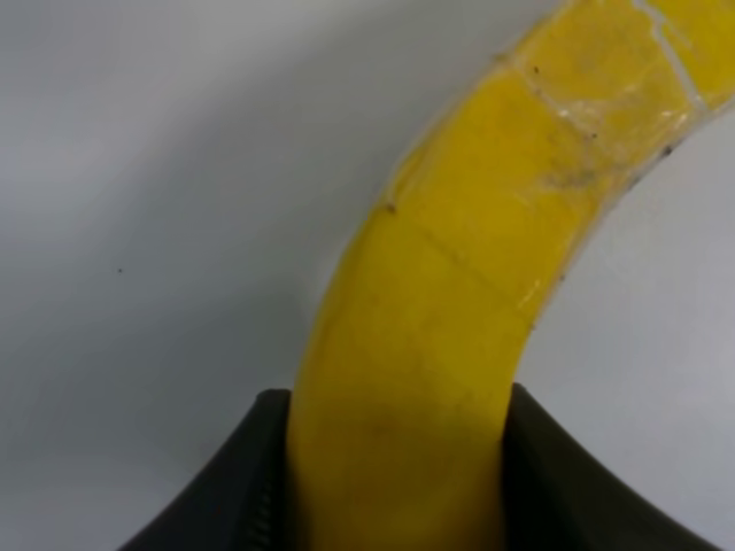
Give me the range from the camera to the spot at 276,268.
Looking through the camera, the spot at 276,268 is about 153 mm away.
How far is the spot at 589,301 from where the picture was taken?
The z-distance from the camera to the spot at 589,301 is 159 mm.
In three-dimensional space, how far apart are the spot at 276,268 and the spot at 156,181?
The spot at 276,268 and the spot at 156,181 are 31 mm apart.
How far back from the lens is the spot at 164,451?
Along the camera's viewing axis, the spot at 164,451 is 153 mm out.
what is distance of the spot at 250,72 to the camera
The estimated depth of the spot at 250,72 from the camera is 150 mm.
